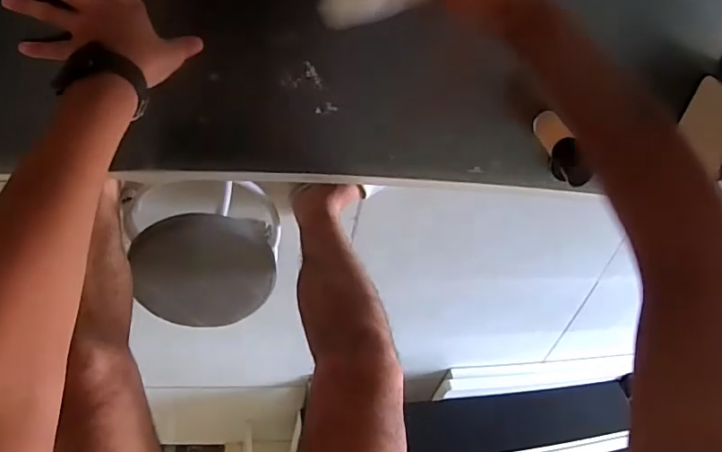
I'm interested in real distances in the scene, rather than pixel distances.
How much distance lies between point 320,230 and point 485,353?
919 mm

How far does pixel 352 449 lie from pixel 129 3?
0.53 metres

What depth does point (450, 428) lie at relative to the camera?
1.68 m

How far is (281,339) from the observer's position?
5.095 ft

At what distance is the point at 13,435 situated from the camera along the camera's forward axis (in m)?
0.22

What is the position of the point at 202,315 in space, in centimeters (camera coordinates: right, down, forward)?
(-30.2, 17.2, 101.6)

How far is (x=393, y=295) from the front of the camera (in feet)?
5.18

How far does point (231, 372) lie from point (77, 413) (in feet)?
3.71

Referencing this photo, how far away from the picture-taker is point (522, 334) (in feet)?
5.45

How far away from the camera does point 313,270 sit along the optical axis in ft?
2.90

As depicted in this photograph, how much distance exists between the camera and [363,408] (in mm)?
632

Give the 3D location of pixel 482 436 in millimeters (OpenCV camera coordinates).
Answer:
(417, 669, 1682)

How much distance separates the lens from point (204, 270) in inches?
36.73

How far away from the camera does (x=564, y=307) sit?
1664 mm

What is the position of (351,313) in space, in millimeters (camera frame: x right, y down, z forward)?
(-13, 120, 756)
